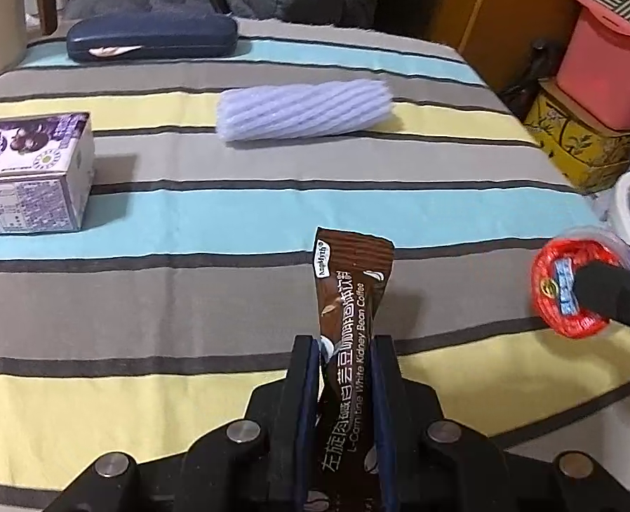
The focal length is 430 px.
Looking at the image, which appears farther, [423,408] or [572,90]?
[572,90]

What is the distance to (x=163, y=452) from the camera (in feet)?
0.429

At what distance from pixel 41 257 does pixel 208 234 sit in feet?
0.269

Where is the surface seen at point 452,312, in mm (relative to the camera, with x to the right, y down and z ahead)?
(63, 27, 191)

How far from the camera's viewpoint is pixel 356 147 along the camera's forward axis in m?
0.264

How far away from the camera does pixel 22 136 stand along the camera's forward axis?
169 millimetres

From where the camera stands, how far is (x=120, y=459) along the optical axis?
0.071 meters

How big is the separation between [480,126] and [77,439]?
334 millimetres

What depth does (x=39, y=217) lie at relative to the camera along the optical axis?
6.69 inches

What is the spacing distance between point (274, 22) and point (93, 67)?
0.599 ft

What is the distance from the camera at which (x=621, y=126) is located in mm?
632

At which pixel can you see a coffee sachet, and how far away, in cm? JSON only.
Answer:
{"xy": [347, 341], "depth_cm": 11.5}

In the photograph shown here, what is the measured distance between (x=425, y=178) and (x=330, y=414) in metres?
0.185

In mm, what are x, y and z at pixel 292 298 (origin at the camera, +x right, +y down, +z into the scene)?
(-9, 18, 183)

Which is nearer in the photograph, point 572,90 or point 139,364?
point 139,364

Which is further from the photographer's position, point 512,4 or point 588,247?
point 512,4

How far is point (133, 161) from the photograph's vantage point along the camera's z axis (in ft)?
0.728

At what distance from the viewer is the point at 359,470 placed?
0.318 feet
